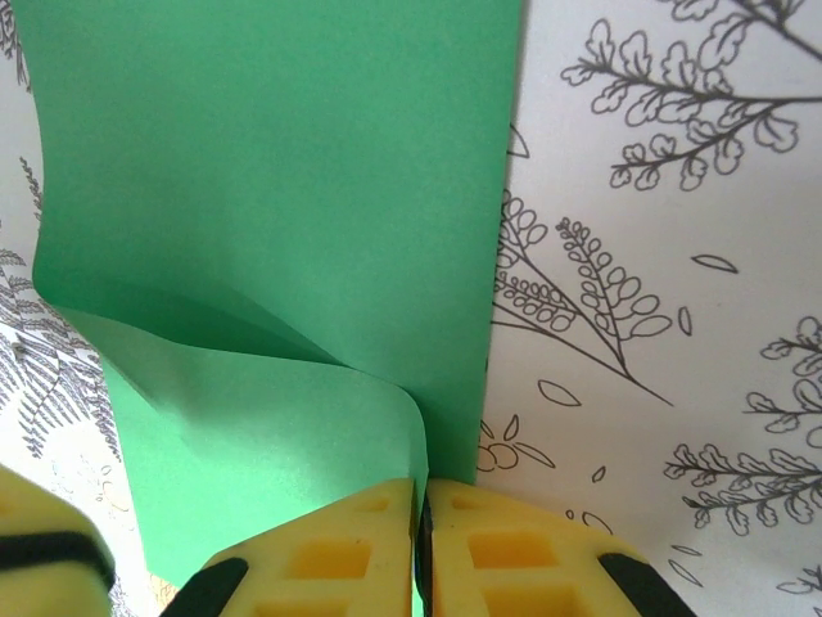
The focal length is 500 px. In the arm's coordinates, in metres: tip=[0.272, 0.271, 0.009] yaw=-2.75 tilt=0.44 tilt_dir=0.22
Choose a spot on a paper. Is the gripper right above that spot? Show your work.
Paper: at (655, 399)
Going straight down, the gripper lands at: (421, 499)
Offset right in the picture ≈ 0.036 m
Offset up in the picture ≈ 0.029 m
Picture right, in the arm's axes = (cos(yaw), sin(yaw)) = (cos(-2.75), sin(-2.75)) = (-0.924, -0.382)
Picture up, in the arm's axes = (-sin(yaw), cos(yaw)) = (0.382, -0.924)
Move = offset right × picture right + offset up × picture up = 0.036 × (-0.924, -0.382) + 0.029 × (0.382, -0.924) = (-0.022, -0.041) m
Goal = tip + move = (0.272, 0.271) + (-0.022, -0.041) = (0.250, 0.230) m
Distance to move = √((-0.022)² + (-0.041)²) = 0.047 m
Lined up (within 0.02 m)? 0.047 ≥ 0.02, so no
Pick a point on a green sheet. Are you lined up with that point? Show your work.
Green sheet: at (275, 172)
Going straight down, the gripper lands at: (421, 499)
Offset right in the picture ≈ -0.023 m
Offset up in the picture ≈ 0.058 m
Picture right, in the arm's axes = (cos(yaw), sin(yaw)) = (cos(-2.75), sin(-2.75)) = (-0.924, -0.382)
Picture up, in the arm's axes = (-sin(yaw), cos(yaw)) = (0.382, -0.924)
Move = offset right × picture right + offset up × picture up = -0.023 × (-0.924, -0.382) + 0.058 × (0.382, -0.924) = (0.043, -0.045) m
Goal = tip + move = (0.272, 0.271) + (0.043, -0.045) = (0.315, 0.226) m
Distance to move = √(0.043² + (-0.045)²) = 0.062 m
Lined up (within 0.02 m)? 0.062 ≥ 0.02, so no
